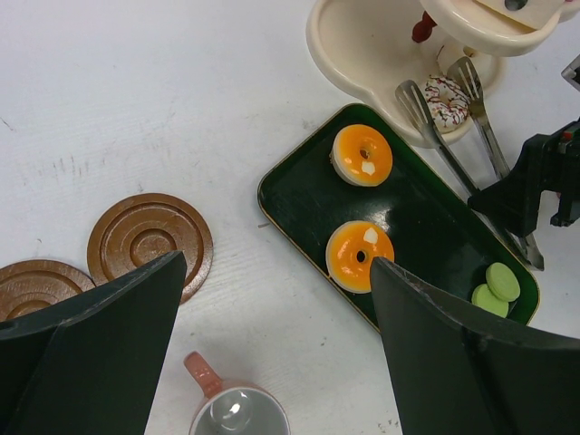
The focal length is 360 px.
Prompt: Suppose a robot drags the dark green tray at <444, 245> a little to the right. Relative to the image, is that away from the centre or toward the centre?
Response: away from the centre

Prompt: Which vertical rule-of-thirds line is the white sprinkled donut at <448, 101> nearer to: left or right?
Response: right

